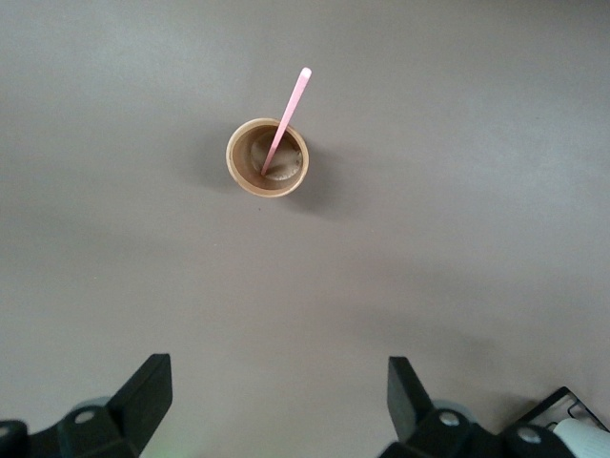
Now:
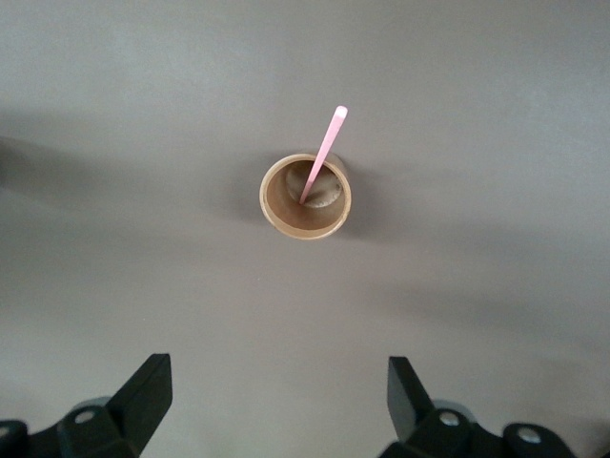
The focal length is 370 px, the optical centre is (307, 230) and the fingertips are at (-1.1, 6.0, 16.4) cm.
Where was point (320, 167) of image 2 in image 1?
[283, 132]
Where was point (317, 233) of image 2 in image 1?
[276, 192]
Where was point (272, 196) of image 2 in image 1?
[237, 157]
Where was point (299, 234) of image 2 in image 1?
[259, 192]
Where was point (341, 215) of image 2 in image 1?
[298, 177]
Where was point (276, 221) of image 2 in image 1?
[239, 178]
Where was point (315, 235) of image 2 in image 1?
[273, 193]
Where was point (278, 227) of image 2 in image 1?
[240, 183]
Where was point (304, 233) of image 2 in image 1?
[263, 191]
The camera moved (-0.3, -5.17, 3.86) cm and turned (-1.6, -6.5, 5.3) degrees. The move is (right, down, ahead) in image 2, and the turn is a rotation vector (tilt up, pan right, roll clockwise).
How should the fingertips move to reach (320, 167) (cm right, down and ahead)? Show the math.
Match in image 1: (283, 132)
Lens distortion: small
Without the rotation = (283, 132) rotated by (1.6, 6.5, -5.3) degrees = (315, 122)
Shift in y = 122 - 167 = -45 px
Pixels from centre = 122 - 230 = -108 px
Depth = (focal length * move down - pixels from centre * move ahead) / shift = (370 * (-5.17) - (-108) * 3.86) / (-45) = (-1912.9 - (-416.88)) / (-45) = -1496.02 / (-45) = 33.2 cm
Right of the camera = (x - centre x) * depth / focal length = (320 - 307) * 33.2 / 370 = 1.2 cm
Down from the camera = (y - centre y) * depth / focal length = (167 - 230) * 33.2 / 370 = -5.7 cm
Offset = (right, down, depth) - fingertips = (1.2, -5.7, 33.2) - (-1.1, 6.0, 16.4) = (2.3, -11.7, 16.8) cm
Between the fingers? no
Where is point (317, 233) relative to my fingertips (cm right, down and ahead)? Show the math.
Match in image 1: (276, 192)
Lens distortion: small
Without the rotation = (276, 192) rotated by (1.6, 6.5, -5.3) degrees = (314, 183)
Shift in y = 183 - 233 = -50 px
Pixels from centre = 183 - 230 = -47 px
Depth = (focal length * move down - pixels from centre * move ahead) / shift = (370 * (-5.17) - (-47) * 3.86) / (-50) = (-1912.9 - (-181.42)) / (-50) = -1731.48 / (-50) = 34.6 cm
Right of the camera = (x - centre x) * depth / focal length = (317 - 307) * 34.6 / 370 = 0.9 cm
Down from the camera = (y - centre y) * depth / focal length = (233 - 230) * 34.6 / 370 = 0.3 cm
Offset = (right, down, depth) - fingertips = (0.9, 0.3, 34.6) - (-1.1, 6.0, 16.4) = (2.0, -5.7, 18.2) cm
Between the fingers? no
